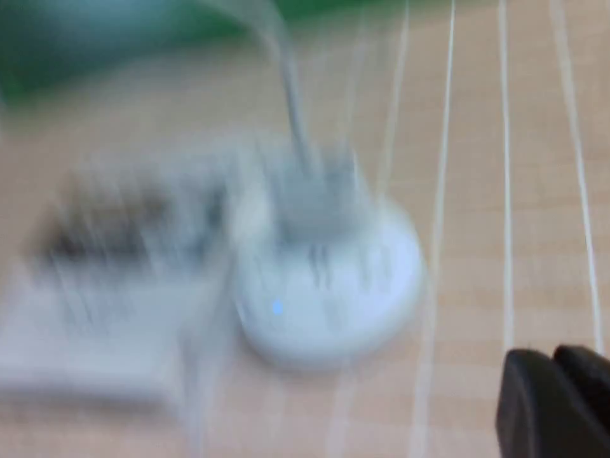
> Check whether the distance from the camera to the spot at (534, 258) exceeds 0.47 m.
No.
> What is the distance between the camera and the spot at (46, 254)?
0.485 m.
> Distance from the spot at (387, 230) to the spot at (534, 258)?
0.093 m.
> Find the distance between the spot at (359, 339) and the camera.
0.351 m.
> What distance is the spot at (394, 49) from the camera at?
0.530 m.
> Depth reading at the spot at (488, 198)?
0.390 m.
